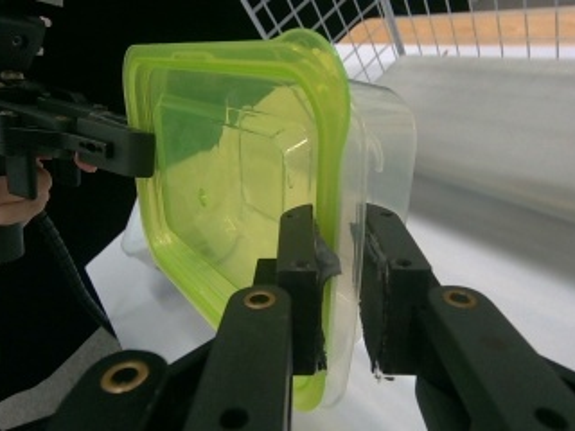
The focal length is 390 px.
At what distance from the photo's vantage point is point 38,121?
195mm

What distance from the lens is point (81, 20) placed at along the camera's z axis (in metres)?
0.928

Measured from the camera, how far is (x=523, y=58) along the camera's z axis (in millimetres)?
359

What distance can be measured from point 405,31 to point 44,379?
148.9 cm

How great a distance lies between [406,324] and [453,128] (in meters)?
0.320

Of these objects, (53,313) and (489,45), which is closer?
(489,45)

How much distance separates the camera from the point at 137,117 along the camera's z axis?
0.622ft

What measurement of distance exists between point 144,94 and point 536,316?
255 mm

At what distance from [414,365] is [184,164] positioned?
0.146m

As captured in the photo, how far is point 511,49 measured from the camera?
0.376 metres

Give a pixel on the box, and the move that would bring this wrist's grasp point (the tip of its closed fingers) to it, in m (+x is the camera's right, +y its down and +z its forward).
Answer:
(229,153), offset (-0.038, -0.033, 0.057)

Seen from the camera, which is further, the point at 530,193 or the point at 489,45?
the point at 489,45

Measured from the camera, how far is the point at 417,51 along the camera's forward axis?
0.457 meters

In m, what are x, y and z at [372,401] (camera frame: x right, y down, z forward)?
(0.056, 0.122, 0.252)

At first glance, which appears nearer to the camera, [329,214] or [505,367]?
[505,367]

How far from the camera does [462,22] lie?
42.7 centimetres

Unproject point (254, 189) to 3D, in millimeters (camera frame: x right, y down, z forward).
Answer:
(-14, -11, 162)

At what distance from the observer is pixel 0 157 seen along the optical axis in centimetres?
21.6
